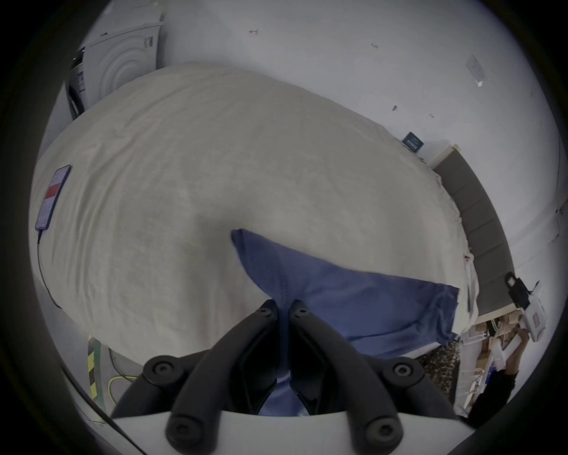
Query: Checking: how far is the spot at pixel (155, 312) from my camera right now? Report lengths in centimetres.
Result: The depth of the spot at pixel (155, 312) is 15.4 cm.
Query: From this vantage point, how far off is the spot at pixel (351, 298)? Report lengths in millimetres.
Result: The camera is separated from the spot at pixel (351, 298) by 243 mm.
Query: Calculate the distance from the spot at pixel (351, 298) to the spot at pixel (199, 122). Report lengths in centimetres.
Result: Taking depth into account, the spot at pixel (351, 298) and the spot at pixel (199, 122) are 48.6 cm apart.
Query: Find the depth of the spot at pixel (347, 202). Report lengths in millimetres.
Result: Looking through the camera, the spot at pixel (347, 202) is about 351 mm away.
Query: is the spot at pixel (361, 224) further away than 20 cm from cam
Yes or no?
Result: Yes
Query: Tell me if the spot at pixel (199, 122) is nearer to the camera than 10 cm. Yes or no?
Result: No
